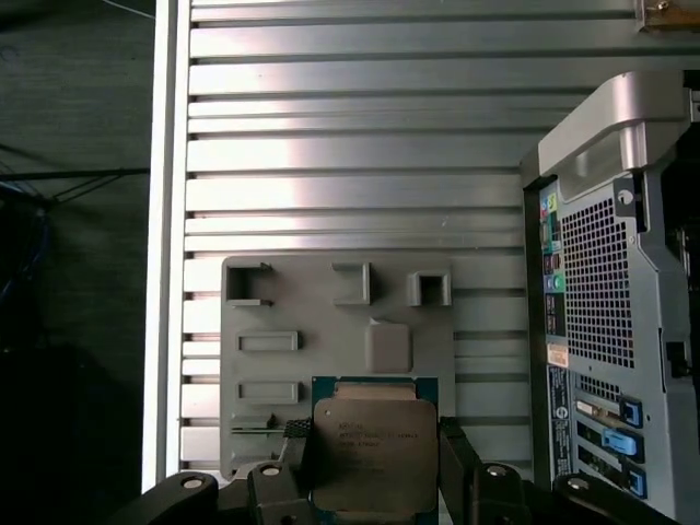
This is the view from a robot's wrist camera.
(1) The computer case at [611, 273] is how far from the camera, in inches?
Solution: Its depth is about 11.3 in.
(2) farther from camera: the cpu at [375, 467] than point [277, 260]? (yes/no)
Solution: no
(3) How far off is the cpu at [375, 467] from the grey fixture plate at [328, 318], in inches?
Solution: 10.4 in or so.
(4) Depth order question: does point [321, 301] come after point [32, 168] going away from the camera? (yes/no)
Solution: no
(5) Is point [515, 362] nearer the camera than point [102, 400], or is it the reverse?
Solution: Point [515, 362] is nearer.
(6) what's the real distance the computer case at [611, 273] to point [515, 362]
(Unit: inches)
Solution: Straight line: 5.9 in.
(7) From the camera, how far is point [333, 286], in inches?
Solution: 16.2 in.
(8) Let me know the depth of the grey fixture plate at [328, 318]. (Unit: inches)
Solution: Maybe 16.1 in.
